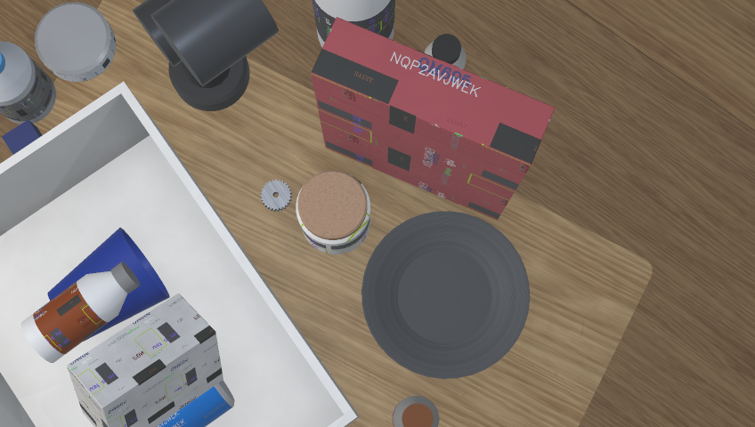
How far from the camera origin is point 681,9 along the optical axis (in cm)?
202.4

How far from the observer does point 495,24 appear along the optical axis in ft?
4.45

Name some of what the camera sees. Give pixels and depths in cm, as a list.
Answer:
- plate (445, 294): 130.1 cm
- jar (334, 212): 121.3 cm

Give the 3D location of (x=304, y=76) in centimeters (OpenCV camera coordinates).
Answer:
(-8.2, -15.6, 134.7)

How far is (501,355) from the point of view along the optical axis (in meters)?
1.27

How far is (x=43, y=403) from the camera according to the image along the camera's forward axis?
50.48 inches

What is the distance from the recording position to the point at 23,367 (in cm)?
128.9

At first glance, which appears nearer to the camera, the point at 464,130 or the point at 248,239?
the point at 464,130

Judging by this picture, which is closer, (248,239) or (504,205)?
(504,205)

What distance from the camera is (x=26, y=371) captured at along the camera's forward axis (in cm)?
128.8

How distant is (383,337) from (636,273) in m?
0.29

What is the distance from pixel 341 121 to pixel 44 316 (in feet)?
1.15

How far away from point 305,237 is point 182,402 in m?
0.23

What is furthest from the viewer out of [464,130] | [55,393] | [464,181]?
[55,393]

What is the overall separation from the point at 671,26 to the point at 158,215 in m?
1.07

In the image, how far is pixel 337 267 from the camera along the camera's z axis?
1.31m

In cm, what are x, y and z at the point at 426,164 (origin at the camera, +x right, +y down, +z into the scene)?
(4.9, -5.0, 119.4)

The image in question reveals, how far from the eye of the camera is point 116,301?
3.868 ft
